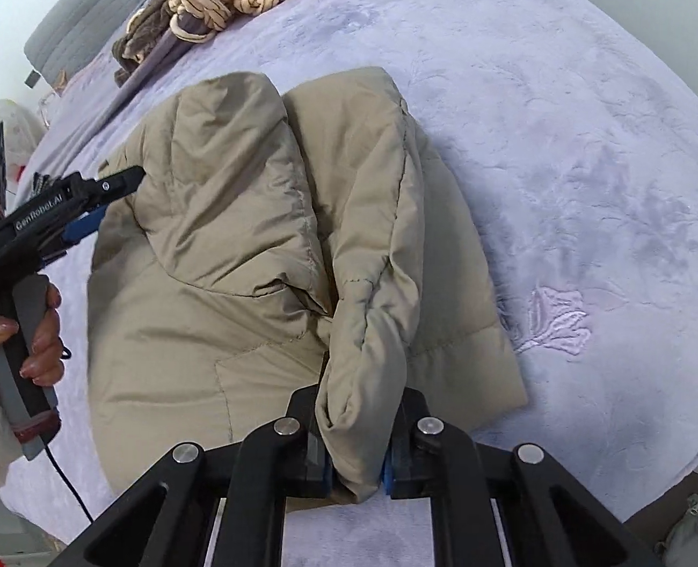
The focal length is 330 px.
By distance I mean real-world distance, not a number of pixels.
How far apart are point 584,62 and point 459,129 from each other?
18.7 cm

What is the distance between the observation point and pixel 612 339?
6.35 inches

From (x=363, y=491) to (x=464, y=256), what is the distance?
0.463 feet

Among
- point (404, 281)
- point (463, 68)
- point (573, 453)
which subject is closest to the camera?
point (404, 281)

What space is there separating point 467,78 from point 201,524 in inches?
14.39

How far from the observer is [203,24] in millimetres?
500

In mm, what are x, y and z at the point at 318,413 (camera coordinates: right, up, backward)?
(-8, -35, -84)

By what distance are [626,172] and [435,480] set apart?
27.6cm

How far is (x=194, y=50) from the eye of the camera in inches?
20.93

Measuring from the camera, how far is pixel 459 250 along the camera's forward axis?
0.598 ft

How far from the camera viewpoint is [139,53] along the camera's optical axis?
1.566ft

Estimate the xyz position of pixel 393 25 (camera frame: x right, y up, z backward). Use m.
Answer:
(0.055, 0.328, -0.322)

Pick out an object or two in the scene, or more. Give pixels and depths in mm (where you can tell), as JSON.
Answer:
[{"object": "jacket", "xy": [236, 235]}, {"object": "sleeve cuff", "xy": [358, 397], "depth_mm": 82}]

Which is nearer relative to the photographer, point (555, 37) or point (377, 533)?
point (377, 533)

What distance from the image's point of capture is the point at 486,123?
24.5 cm

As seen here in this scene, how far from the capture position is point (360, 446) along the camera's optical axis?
0.08m

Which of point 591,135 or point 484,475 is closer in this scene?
point 484,475

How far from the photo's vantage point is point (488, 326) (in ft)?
0.57
